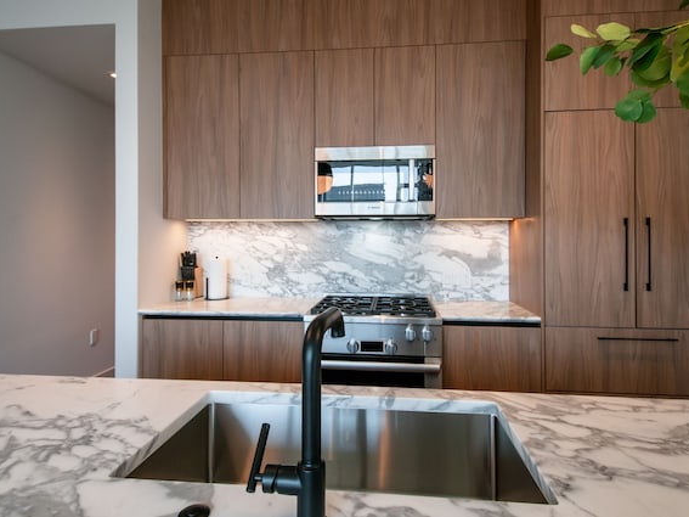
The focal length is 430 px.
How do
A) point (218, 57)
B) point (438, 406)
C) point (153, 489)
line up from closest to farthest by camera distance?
1. point (153, 489)
2. point (438, 406)
3. point (218, 57)

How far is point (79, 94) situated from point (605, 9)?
3.85m

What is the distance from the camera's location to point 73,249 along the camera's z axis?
3.66 m

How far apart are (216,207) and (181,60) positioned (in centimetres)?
94

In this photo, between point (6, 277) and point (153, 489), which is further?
point (6, 277)

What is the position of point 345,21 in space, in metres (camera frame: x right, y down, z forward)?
(0.01, -1.42, 2.58)

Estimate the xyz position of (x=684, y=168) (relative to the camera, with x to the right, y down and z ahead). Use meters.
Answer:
(1.63, -0.43, 2.06)

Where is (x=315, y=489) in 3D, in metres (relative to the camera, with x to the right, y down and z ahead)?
(-0.03, 0.28, 0.52)

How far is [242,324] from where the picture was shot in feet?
7.68

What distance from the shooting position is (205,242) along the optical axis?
3016mm

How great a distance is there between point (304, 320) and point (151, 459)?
4.69ft

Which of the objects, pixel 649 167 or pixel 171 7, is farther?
pixel 171 7

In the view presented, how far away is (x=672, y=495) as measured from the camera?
1.99 ft

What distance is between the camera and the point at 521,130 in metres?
2.45

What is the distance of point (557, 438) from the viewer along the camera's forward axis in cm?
80

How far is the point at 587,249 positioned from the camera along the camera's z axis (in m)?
2.12

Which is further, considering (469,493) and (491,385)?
(491,385)

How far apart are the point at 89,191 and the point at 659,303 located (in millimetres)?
4242

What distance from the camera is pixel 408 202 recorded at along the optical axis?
2.52 meters

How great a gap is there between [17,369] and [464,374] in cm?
304

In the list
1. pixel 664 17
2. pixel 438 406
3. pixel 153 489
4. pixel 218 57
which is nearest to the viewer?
pixel 153 489

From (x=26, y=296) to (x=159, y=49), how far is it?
2016 millimetres

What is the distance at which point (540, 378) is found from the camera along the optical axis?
84.0 inches
